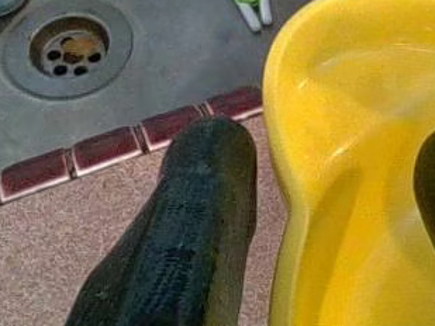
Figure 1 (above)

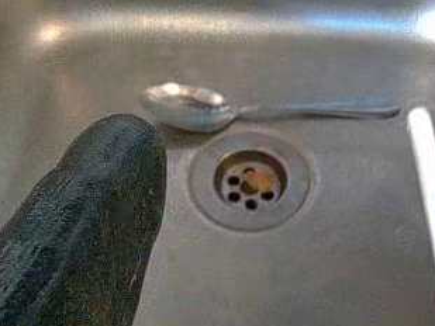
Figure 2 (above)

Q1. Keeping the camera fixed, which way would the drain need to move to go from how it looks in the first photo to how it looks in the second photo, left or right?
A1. Right.

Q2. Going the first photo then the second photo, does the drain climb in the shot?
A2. No.

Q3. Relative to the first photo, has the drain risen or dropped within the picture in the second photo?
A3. Dropped.

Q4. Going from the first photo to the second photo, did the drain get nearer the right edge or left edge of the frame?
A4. Right edge.

